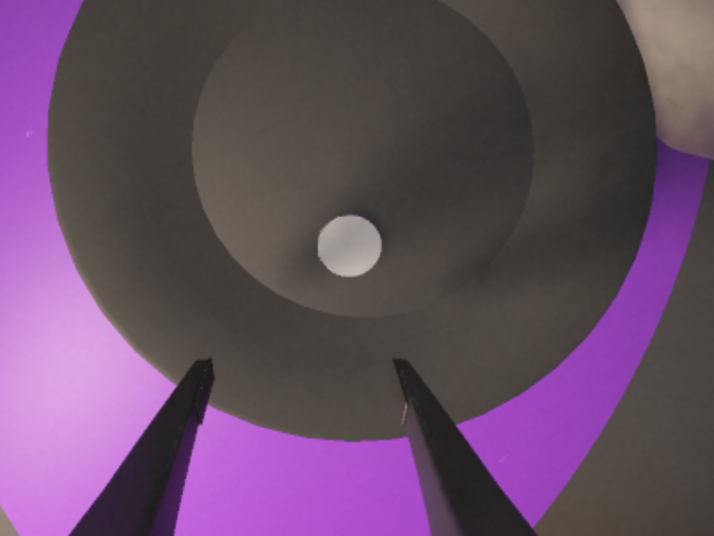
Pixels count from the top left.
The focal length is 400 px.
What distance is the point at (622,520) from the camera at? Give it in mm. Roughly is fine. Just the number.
229
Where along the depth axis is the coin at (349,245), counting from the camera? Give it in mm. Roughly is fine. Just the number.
128
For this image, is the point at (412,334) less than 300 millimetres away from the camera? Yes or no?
Yes
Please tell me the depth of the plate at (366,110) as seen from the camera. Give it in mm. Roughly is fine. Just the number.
116
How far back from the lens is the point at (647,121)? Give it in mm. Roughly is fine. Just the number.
105
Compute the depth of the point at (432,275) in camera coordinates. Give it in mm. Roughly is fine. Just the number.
136
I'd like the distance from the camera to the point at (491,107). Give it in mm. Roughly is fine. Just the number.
118
